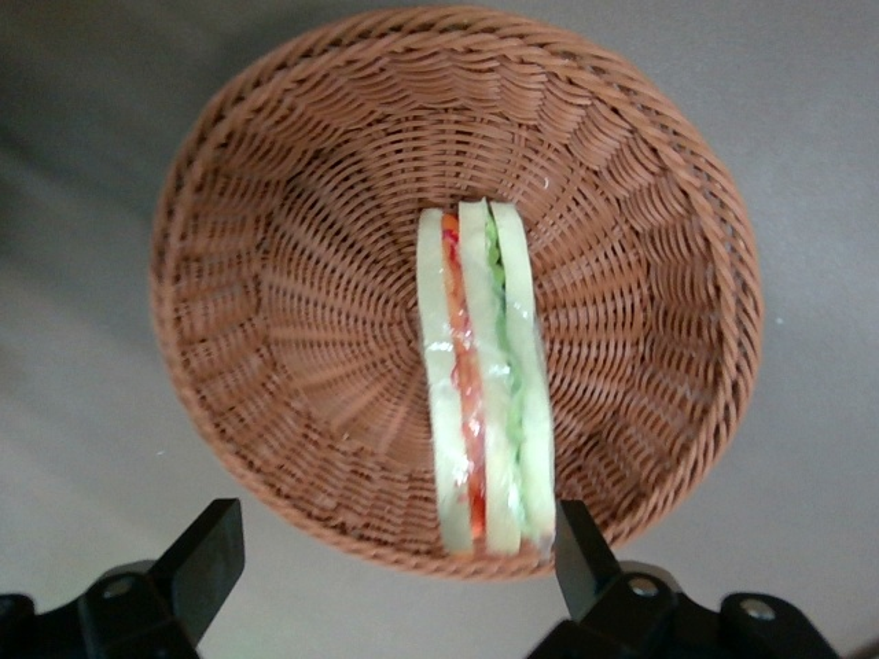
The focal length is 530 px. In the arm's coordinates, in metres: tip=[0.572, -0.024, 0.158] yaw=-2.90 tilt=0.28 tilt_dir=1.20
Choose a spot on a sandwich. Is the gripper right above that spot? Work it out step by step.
Sandwich: at (484, 385)
Where the gripper would land: (436, 409)
Error right in the image ≈ 0.019 m
Error up in the image ≈ 0.009 m
Image right, in the arm's axes = (cos(yaw), sin(yaw)) = (cos(-2.90), sin(-2.90)) = (-0.971, -0.239)
Image up, in the arm's axes = (-sin(yaw), cos(yaw)) = (0.239, -0.971)
Move = error right × image right + error up × image up = 0.019 × (-0.971, -0.239) + 0.009 × (0.239, -0.971) = (-0.016, -0.013) m
Goal = tip + move = (0.572, -0.024) + (-0.016, -0.013) = (0.556, -0.037) m
Distance to move = √((-0.016)² + (-0.013)²) = 0.021 m
Lined up (within 0.02 m)? 0.021 ≥ 0.02, so no
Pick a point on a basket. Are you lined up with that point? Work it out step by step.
Basket: at (289, 302)
Where the gripper would land: (436, 409)
Error right in the image ≈ -0.100 m
Error up in the image ≈ 0.012 m
Image right, in the arm's axes = (cos(yaw), sin(yaw)) = (cos(-2.90), sin(-2.90)) = (-0.971, -0.239)
Image up, in the arm's axes = (-sin(yaw), cos(yaw)) = (0.239, -0.971)
Move = error right × image right + error up × image up = -0.100 × (-0.971, -0.239) + 0.012 × (0.239, -0.971) = (0.100, 0.012) m
Goal = tip + move = (0.572, -0.024) + (0.100, 0.012) = (0.672, -0.012) m
Distance to move = √(0.100² + 0.012²) = 0.101 m
Lined up (within 0.02 m)? 0.101 ≥ 0.02, so no
